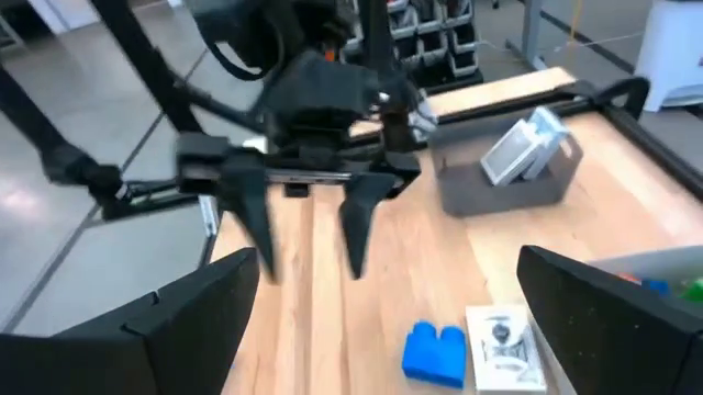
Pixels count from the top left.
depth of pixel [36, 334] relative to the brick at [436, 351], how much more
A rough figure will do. 1.28 metres
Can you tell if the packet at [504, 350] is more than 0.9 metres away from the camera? no
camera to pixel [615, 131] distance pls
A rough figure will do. 0.60 metres
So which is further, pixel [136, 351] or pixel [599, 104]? pixel [599, 104]
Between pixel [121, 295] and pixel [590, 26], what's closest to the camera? pixel [121, 295]
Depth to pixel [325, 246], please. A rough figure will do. 0.57 metres
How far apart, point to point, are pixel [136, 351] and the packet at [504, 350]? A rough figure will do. 0.40 metres
